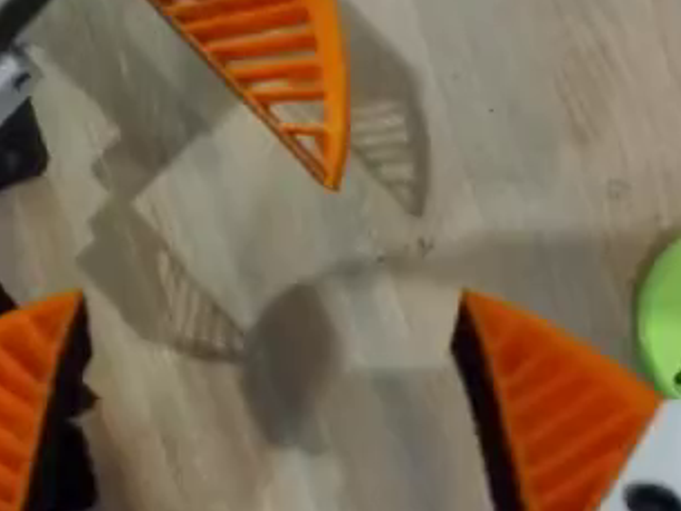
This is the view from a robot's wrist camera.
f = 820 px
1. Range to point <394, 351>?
39.1 cm
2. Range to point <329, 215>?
39.4 cm
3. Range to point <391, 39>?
38.6 cm
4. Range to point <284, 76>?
23.0 cm
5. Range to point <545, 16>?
37.4 cm
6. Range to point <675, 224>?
36.7 cm
